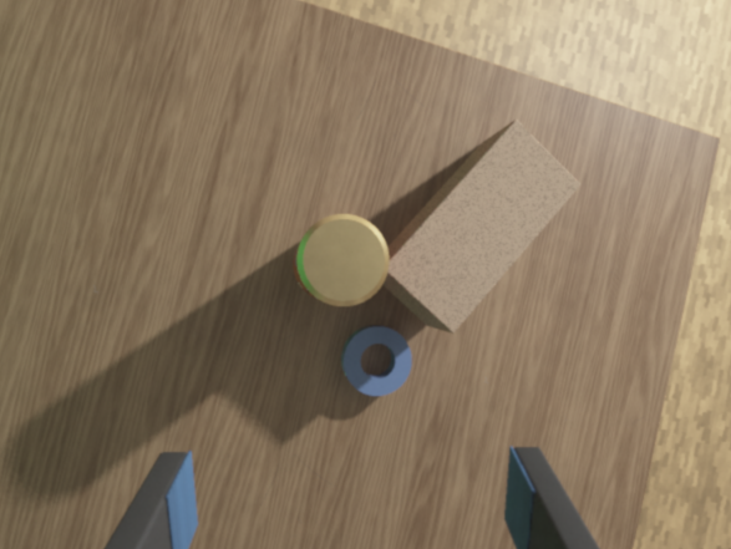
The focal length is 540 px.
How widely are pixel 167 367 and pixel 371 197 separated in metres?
0.240

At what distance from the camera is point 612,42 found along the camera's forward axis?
4.010 feet

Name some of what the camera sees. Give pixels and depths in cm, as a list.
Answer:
- can (341, 260): 38.0 cm
- box (476, 227): 44.0 cm

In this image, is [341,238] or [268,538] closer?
[341,238]

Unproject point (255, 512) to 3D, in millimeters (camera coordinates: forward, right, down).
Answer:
(488, -99, 214)

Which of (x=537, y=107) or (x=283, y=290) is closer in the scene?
(x=283, y=290)

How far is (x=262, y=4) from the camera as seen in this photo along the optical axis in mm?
494

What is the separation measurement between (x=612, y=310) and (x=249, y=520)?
404 millimetres

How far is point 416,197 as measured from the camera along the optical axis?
515 mm

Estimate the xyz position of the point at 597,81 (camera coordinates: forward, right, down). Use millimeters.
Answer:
(1215, 524, -436)

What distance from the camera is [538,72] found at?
119.3cm

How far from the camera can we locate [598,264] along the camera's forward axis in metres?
0.543

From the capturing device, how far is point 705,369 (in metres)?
1.249

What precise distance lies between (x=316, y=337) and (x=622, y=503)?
13.87 inches

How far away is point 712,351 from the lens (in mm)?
1252

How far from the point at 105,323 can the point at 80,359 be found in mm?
37

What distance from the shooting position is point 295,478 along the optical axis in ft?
1.619

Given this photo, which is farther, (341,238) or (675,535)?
(675,535)
